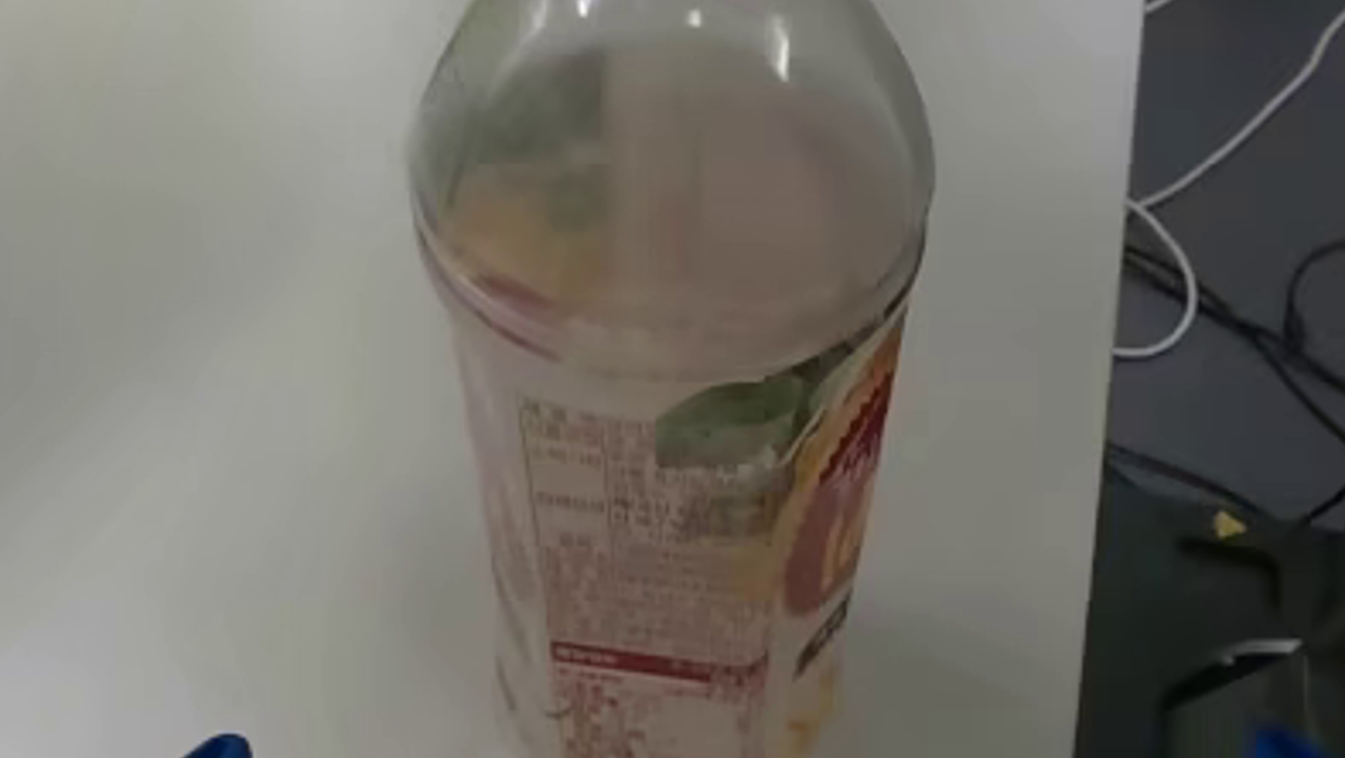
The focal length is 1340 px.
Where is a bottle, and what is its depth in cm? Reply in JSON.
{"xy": [670, 213], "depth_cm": 14.8}
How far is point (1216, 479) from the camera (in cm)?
126.0
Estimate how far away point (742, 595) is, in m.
0.200
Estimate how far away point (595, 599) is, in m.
0.205
